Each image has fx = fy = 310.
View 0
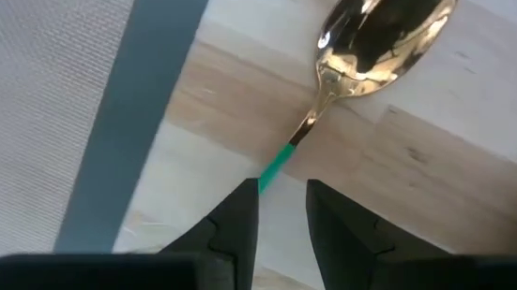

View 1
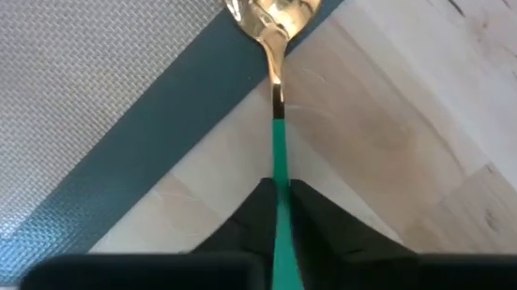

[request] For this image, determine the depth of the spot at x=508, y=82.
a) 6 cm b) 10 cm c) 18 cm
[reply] b
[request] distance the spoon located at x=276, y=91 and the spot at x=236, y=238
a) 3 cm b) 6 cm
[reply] b
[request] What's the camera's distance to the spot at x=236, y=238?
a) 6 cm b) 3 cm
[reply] a
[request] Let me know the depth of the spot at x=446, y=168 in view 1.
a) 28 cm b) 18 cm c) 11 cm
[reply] c
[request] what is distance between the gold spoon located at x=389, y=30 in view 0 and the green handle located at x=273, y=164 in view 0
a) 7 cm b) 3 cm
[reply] a
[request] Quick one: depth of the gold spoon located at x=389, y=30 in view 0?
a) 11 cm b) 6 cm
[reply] a
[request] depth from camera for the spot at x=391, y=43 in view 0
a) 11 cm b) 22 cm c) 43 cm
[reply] a
